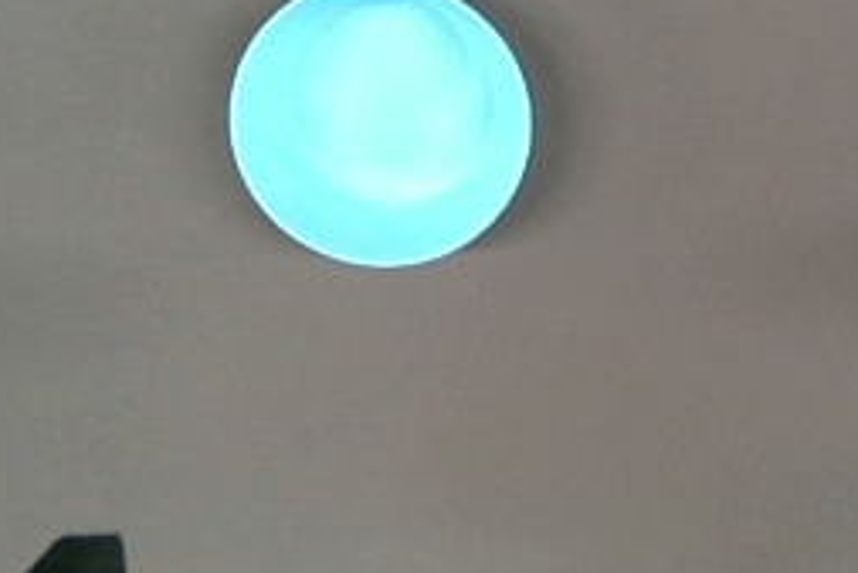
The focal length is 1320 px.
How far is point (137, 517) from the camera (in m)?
0.61
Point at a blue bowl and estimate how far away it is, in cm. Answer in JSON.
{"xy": [384, 123], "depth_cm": 56.4}
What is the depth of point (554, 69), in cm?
56.5
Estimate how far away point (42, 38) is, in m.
0.55
